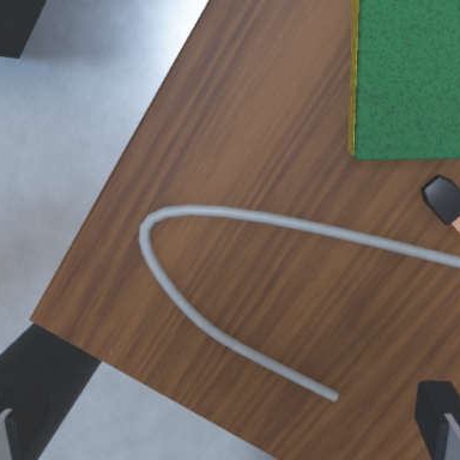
lateral and vertical fingertip move to the USB stick = Right 10.5cm, up 1.4cm.
the USB stick distance along gripper axis = 14.4cm.
the sponge left/right from fingers = Right 7.6cm.
TCP centering move for the spot at <406, 55> = Right 7.1cm, up 8.8cm.
